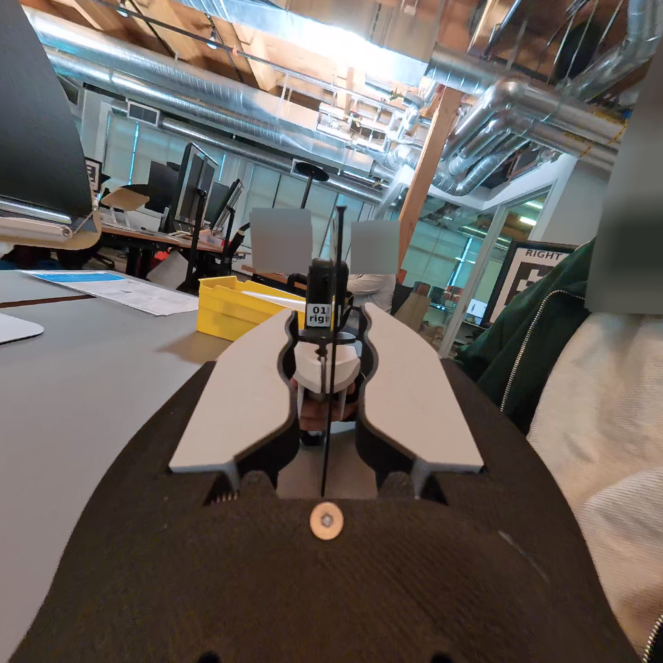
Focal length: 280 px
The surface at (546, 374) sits 13.2 in from the camera.
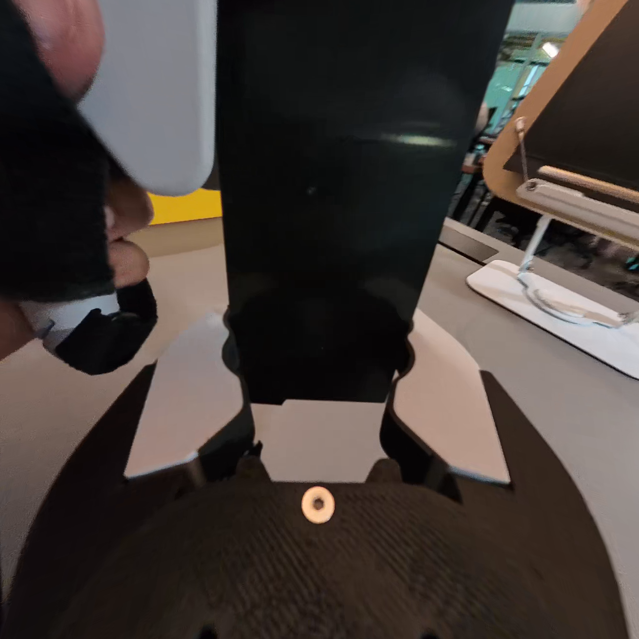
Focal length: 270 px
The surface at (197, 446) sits 2.5 in from the camera.
